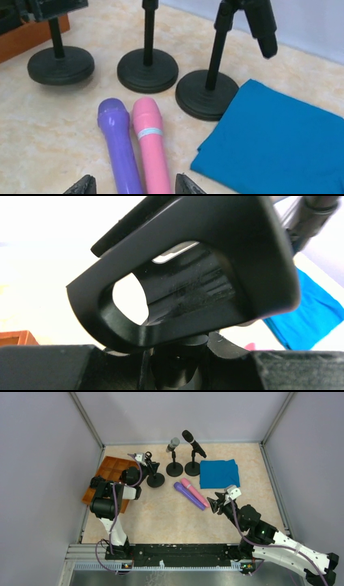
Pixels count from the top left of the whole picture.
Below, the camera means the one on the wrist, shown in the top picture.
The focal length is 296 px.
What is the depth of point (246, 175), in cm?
40.1
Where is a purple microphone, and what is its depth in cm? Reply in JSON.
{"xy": [124, 171], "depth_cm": 38.6}
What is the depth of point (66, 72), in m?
0.477
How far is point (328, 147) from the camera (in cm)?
43.2
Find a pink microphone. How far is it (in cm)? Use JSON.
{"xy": [154, 171], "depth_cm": 38.6}
